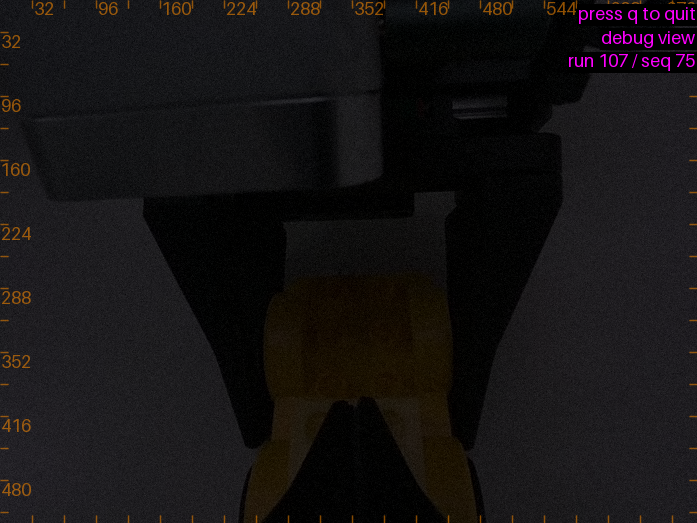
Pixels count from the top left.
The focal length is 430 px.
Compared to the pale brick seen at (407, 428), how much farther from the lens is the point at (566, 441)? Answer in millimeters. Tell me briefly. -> 27 mm more distance.
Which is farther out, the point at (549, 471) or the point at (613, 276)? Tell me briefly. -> That's the point at (613, 276).
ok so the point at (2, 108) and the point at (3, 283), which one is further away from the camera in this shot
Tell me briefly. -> The point at (2, 108) lies farther out.
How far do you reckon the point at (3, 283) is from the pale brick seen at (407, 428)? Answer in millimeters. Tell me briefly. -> approx 187 mm
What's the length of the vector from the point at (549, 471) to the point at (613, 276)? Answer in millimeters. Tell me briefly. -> About 76 mm.
